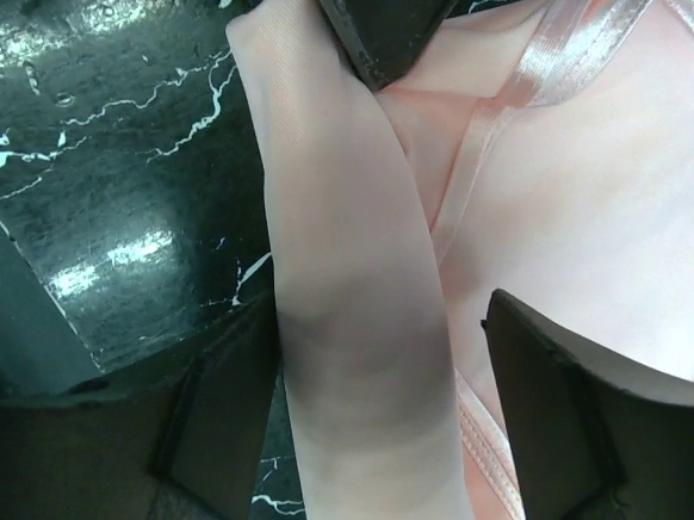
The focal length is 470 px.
Prompt: If I wanted my jaws lined up with the cloth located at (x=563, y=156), how far would I slide sideways in inches? Answer in JSON. Count right as positive.
Response: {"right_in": 2.6}

Prompt: Where along the depth axis is the cloth, counting from the camera in inches? Answer in JSON.
Response: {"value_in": 6.6}

